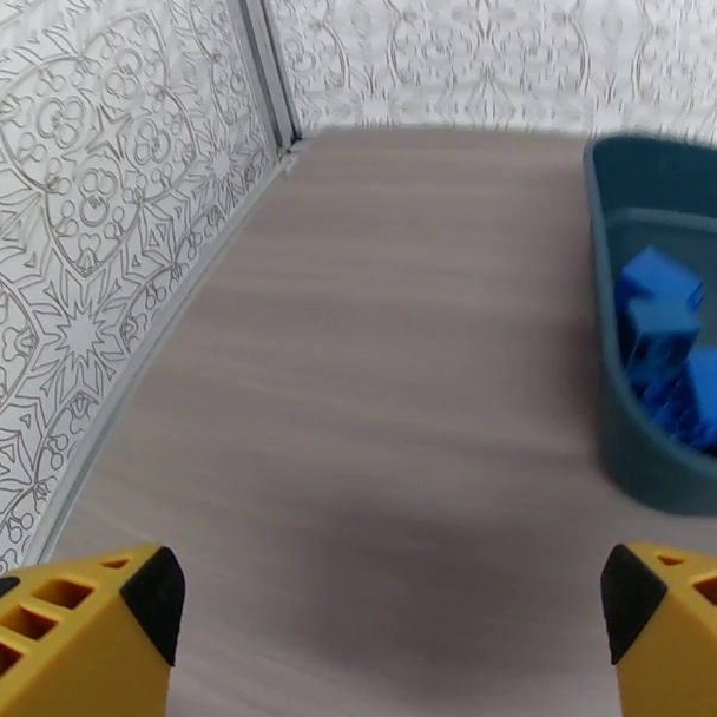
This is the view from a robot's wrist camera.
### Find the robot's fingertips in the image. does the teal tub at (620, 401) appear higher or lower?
Higher.

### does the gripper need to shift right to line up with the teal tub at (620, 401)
yes

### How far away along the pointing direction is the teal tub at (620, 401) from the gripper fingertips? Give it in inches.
Roughly 3in.

